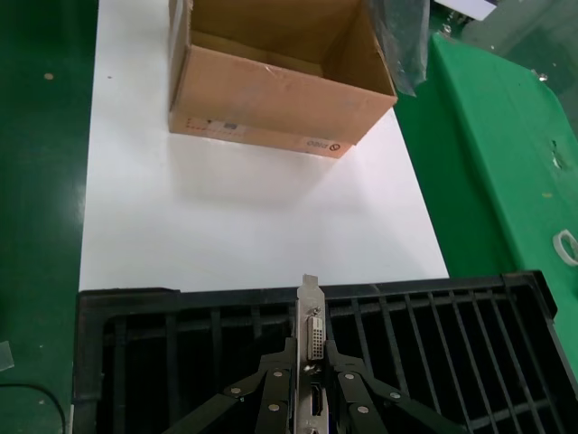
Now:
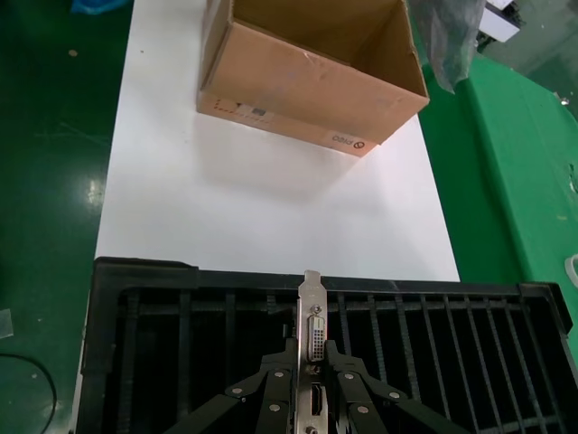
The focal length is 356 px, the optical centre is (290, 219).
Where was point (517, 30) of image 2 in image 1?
[493, 7]
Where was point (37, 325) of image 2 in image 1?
[39, 352]
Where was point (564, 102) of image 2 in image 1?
[542, 78]
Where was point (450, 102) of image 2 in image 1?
[428, 90]
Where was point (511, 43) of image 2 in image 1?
[489, 21]
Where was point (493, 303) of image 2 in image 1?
[479, 295]
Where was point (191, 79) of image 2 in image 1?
[161, 99]
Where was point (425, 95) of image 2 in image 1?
[393, 94]
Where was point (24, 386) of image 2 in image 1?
[32, 414]
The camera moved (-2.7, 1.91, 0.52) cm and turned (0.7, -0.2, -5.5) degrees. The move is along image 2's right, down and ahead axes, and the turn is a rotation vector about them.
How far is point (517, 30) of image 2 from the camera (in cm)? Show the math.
Same point in image 1: (493, 7)
Lens distortion: small
With the camera's turn undone = (493, 7) rotated by (-0.7, 0.2, 5.5) degrees = (512, 33)
Disparity in x = 512 - 517 = -5 px, too small to triangulate
Depth by eye ≈ 285.6 cm
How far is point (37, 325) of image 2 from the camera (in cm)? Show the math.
Same point in image 1: (39, 352)
Lens distortion: small
With the camera's turn undone = (39, 352) rotated by (-0.7, 0.2, 5.5) degrees = (28, 332)
Disparity in x = 28 - 37 = -9 px, too small to triangulate
Depth by eye ≈ 93.1 cm
